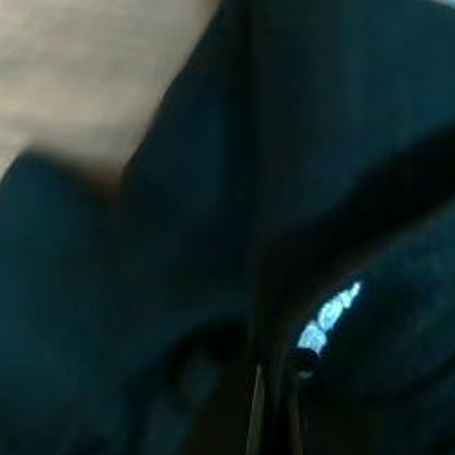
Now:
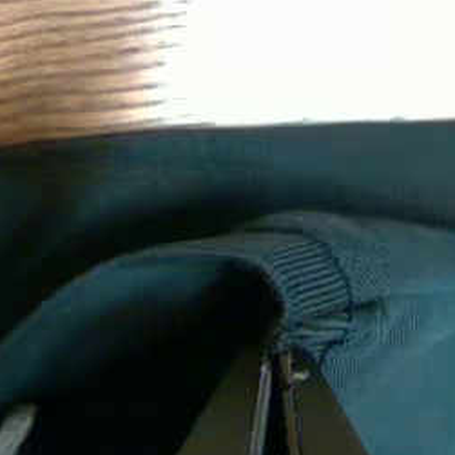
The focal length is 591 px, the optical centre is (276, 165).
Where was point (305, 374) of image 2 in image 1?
on the gripper
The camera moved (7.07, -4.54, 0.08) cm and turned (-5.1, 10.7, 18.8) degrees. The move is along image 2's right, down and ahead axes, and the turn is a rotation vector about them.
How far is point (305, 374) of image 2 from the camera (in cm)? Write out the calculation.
Same point in image 1: it moves with the camera, so can't triangulate
Estimated depth ~ 8.0 cm
